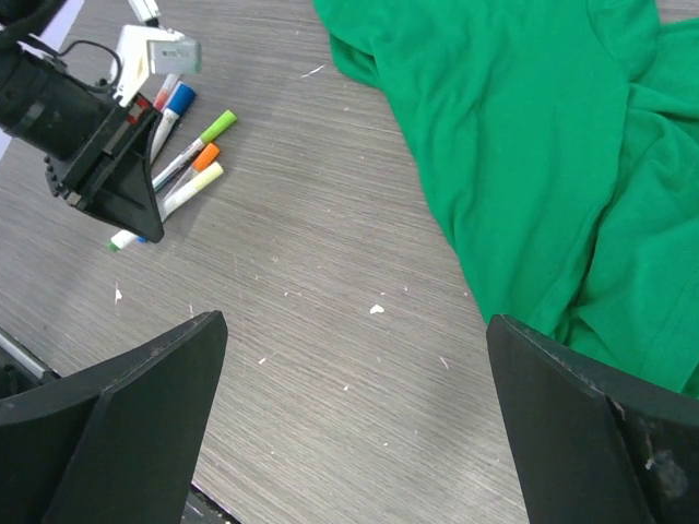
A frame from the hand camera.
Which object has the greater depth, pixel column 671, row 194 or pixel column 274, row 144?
Pixel column 274, row 144.

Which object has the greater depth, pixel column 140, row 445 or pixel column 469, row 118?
Pixel column 469, row 118.

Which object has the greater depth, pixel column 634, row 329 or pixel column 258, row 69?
Pixel column 258, row 69.

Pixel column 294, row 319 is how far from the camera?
Approx. 0.385 meters.

